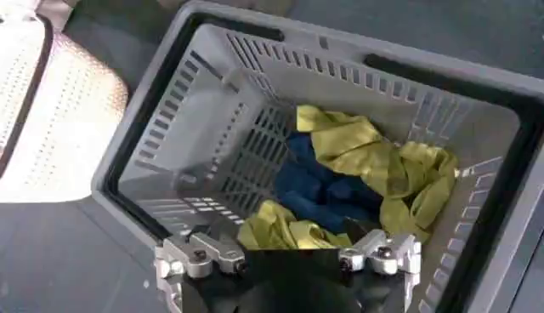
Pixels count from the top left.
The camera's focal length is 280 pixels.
> Is the basket at (170, 145) more remote from the camera than point (178, 225)? (yes/no)
Yes.
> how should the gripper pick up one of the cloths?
pinch a raised fold of it and lift slowly so the other cloths don't come along.
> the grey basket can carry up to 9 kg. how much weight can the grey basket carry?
up to 9 kg
> hey which is further back, point (195, 98) or point (473, 90)
Answer in a sentence.
Given point (195, 98) and point (473, 90), the farther one from the lens is point (195, 98).
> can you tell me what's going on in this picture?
a gripper is reaching over a grey plastic basket that has some yellow-green and dark blue cloth in it.
> Compute the depth of point (496, 224) in camera coordinates. Report lengths in millimeters. Answer in a sentence.
The camera is separated from point (496, 224) by 223 mm.
> how far behind point (202, 54), depth-wise, is point (191, 162)? Report lengths in millimeters. Answer in a sentence.
Relative to the camera, point (191, 162) is deeper than point (202, 54) by 65 mm.
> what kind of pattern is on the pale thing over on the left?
it's covered in lots of small dots or holes.
